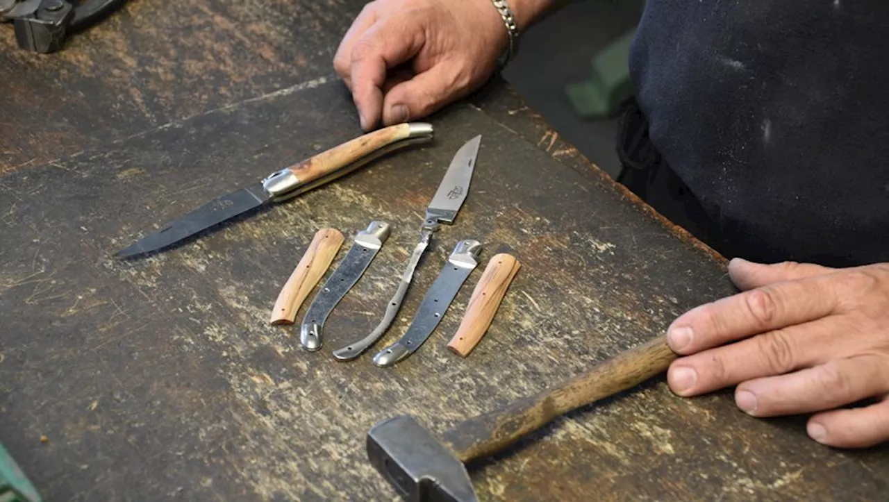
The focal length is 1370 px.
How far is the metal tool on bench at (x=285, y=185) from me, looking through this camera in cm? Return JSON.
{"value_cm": 83.6}
